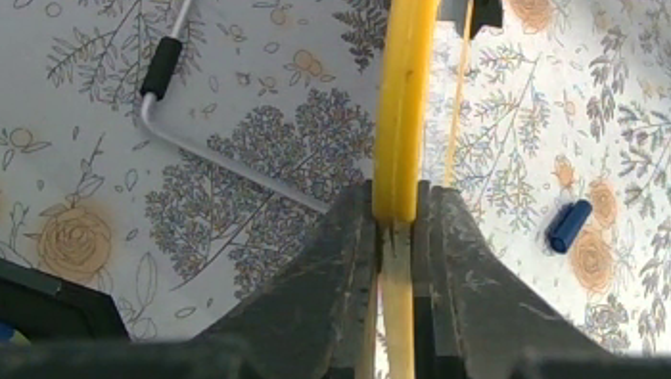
the surface at (154, 134) camera range (cm) ... 34.8
range delta the surface at (543, 289) minus the surface at (202, 89) (cm) ... 10.1
the surface at (338, 54) z-depth (cm) ... 41.7
